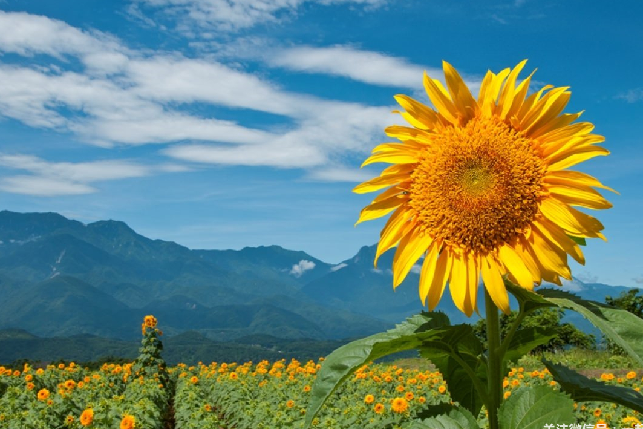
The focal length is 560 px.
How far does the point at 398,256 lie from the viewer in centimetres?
213

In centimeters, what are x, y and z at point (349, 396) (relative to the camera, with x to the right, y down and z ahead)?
(51, 325, 1006)

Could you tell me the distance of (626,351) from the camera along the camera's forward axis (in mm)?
1655

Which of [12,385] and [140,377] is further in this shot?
[140,377]

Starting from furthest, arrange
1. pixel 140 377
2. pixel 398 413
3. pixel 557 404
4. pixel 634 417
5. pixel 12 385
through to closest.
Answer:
pixel 140 377 → pixel 12 385 → pixel 398 413 → pixel 634 417 → pixel 557 404

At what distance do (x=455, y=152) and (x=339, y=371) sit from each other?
0.90m

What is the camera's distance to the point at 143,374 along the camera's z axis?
55.9 ft

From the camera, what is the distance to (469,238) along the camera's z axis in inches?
80.6

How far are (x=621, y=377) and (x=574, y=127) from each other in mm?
11467

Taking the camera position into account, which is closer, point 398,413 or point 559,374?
point 559,374

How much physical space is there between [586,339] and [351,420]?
71.9 feet

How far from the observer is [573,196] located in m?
1.99

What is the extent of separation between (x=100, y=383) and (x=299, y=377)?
15.8 feet

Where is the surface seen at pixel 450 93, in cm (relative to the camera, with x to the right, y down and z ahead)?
(48, -45, 211)

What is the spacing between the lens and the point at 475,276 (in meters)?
2.05

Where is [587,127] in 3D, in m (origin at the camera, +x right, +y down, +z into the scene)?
(0.95, -0.31, 1.99)

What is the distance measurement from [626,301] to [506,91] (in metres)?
31.9

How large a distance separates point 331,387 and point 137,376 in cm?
1648

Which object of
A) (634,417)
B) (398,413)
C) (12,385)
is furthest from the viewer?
(12,385)

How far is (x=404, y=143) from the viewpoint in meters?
2.17

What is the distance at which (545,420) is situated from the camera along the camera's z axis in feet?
5.95

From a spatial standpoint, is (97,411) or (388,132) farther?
(97,411)

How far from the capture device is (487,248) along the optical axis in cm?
205
